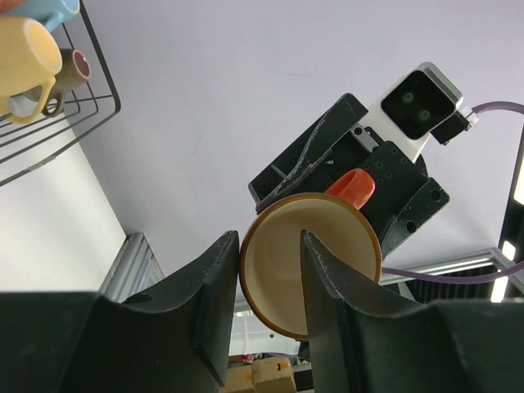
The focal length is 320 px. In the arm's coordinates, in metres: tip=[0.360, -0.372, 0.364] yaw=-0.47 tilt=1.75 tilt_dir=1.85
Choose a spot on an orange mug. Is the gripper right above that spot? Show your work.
Orange mug: pixel (270, 250)
Going straight down, the gripper lands at: (260, 240)
Offset right in the picture ≈ 0.006 m
Offset up in the picture ≈ 0.003 m
Picture right, in the arm's axes = (cos(yaw), sin(yaw)) = (cos(-0.47), sin(-0.47)) = (0.892, -0.453)
Picture up, in the arm's axes = (-sin(yaw), cos(yaw)) = (0.453, 0.892)
Move = offset right × picture right + offset up × picture up = 0.006 × (0.892, -0.453) + 0.003 × (0.453, 0.892) = (0.007, 0.000) m
New position = tip + move = (0.360, -0.372) + (0.007, 0.000) = (0.367, -0.372) m
Distance to move = √(0.007² + 0.000²) = 0.007 m
Lined up (within 0.02 m)? 0.007 < 0.02, so yes
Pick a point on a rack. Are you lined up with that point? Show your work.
Rack: pixel (29, 146)
Going straight down, the gripper lands at: (260, 240)
Offset right in the picture ≈ -0.135 m
Offset up in the picture ≈ 0.252 m
Picture right, in the arm's axes = (cos(yaw), sin(yaw)) = (cos(-0.47), sin(-0.47)) = (0.892, -0.453)
Picture up, in the arm's axes = (-sin(yaw), cos(yaw)) = (0.453, 0.892)
Move = offset right × picture right + offset up × picture up = -0.135 × (0.892, -0.453) + 0.252 × (0.453, 0.892) = (-0.006, 0.286) m
New position = tip + move = (0.360, -0.372) + (-0.006, 0.286) = (0.354, -0.086) m
Distance to move = √((-0.006)² + 0.286²) = 0.286 m
Lined up (within 0.02 m)? 0.286 ≥ 0.02, so no
